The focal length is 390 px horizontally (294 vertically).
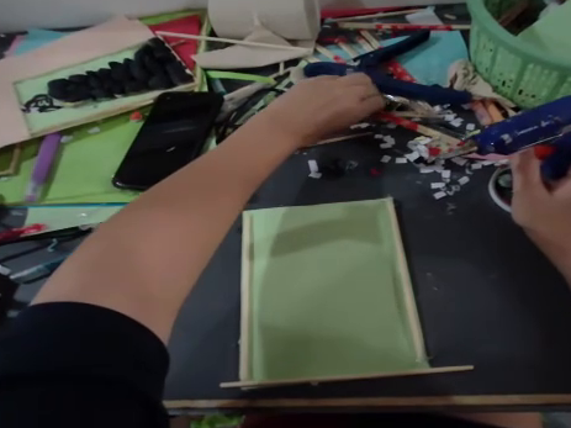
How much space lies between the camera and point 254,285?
0.354 meters

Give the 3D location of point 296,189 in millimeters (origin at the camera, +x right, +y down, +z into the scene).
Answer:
(14, -31, 407)

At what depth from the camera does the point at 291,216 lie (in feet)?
1.276

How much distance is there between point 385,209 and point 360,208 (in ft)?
0.080

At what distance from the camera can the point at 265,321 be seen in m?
0.331

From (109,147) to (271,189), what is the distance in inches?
7.78

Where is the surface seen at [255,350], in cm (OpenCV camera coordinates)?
(-2.3, 14.8, 31.8)

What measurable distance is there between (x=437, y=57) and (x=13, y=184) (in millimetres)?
520

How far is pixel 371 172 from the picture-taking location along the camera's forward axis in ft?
1.314

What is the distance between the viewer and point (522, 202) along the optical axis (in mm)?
281

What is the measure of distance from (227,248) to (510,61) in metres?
0.353

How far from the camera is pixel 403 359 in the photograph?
286 millimetres

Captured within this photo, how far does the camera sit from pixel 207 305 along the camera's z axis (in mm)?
355

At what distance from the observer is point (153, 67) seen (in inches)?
20.63

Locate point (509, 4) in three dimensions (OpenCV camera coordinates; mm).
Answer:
(275, -337, 467)

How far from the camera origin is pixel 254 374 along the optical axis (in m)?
0.306

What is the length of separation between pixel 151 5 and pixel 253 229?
48.6 cm
